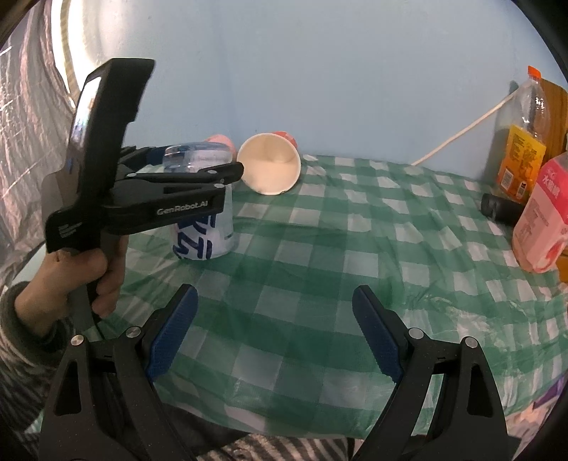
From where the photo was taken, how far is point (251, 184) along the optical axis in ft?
1.013

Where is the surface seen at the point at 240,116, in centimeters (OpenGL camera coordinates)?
(-7.1, 22.6, -38.9)

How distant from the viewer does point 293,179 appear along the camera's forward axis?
29.7cm

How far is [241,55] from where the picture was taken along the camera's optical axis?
29.8 cm

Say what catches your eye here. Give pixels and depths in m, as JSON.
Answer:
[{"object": "tablecloth", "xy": [320, 255], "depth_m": 0.219}, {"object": "cup", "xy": [218, 233], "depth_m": 0.193}]

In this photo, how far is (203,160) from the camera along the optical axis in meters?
0.169

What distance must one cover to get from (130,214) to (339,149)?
1.210 feet

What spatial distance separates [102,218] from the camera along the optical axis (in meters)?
0.086

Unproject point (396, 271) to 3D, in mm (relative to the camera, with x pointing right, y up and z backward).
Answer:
(118, -40, -189)

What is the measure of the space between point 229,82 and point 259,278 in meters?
0.362

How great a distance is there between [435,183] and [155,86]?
616 millimetres

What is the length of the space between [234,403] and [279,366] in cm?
4.6

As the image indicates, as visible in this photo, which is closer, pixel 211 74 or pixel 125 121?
pixel 125 121

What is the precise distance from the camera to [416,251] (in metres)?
0.201

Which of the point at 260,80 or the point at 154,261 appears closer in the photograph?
the point at 154,261

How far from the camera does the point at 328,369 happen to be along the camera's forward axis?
135mm

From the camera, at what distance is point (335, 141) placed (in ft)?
1.207

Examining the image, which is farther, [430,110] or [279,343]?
[430,110]
